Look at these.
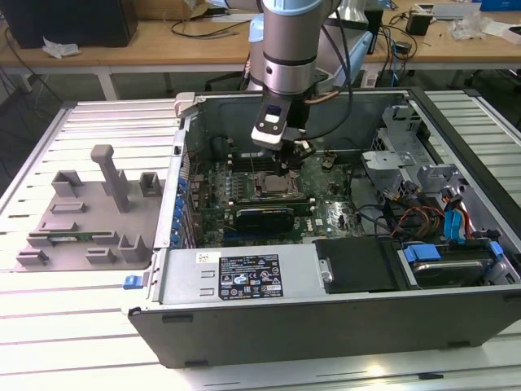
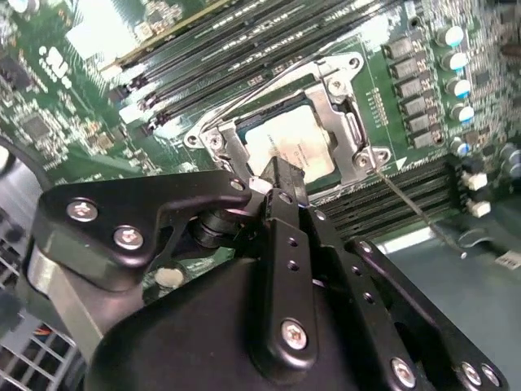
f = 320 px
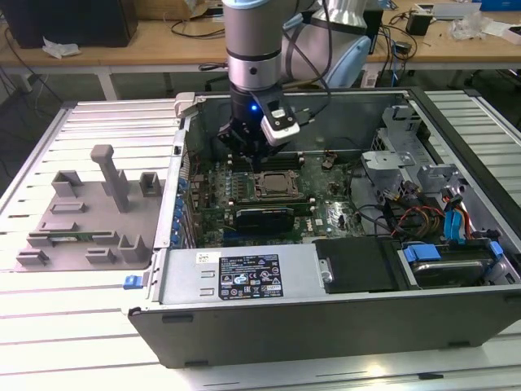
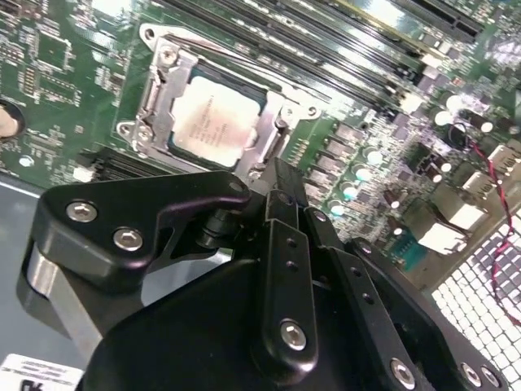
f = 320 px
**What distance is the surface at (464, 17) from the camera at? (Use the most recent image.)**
The camera is 15.1 centimetres from the surface at (464, 17).

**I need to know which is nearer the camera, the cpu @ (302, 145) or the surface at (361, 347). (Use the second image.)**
The surface at (361, 347), by the look of it.

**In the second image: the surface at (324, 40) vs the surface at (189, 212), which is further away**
The surface at (324, 40) sits farther back.

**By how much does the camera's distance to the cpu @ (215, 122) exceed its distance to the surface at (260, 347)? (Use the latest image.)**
It's 11.9 centimetres farther away.

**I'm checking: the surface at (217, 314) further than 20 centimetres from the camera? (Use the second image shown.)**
No.

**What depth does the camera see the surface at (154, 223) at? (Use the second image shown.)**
That's 7.8 centimetres.

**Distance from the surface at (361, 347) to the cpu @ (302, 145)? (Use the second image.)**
About 12.0 centimetres, straight-line.

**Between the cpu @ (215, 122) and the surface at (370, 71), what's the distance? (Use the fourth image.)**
Best guess: 8.8 centimetres.

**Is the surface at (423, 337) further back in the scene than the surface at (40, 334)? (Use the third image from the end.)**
No.

